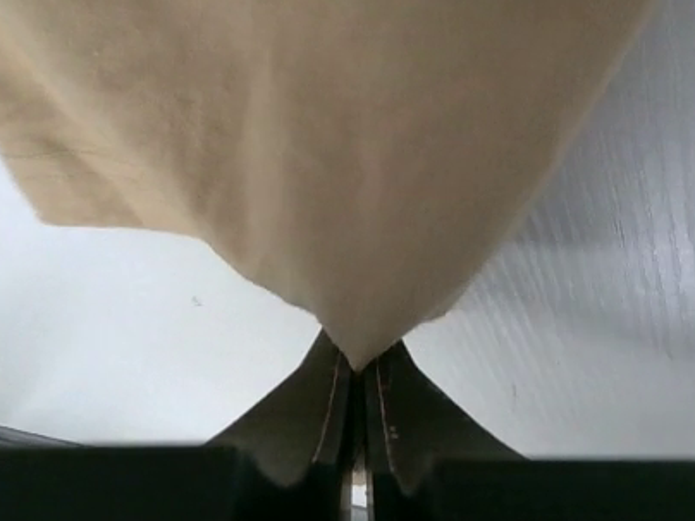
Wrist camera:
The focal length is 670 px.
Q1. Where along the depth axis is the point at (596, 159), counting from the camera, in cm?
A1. 12.4 cm

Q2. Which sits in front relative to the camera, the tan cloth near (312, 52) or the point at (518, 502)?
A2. The point at (518, 502)

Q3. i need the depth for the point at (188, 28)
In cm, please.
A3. 14.5 cm

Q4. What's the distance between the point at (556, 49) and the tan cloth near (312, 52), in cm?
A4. 4.9 cm

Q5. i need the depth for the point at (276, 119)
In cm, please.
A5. 14.8 cm

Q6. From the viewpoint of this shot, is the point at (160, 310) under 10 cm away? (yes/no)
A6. No

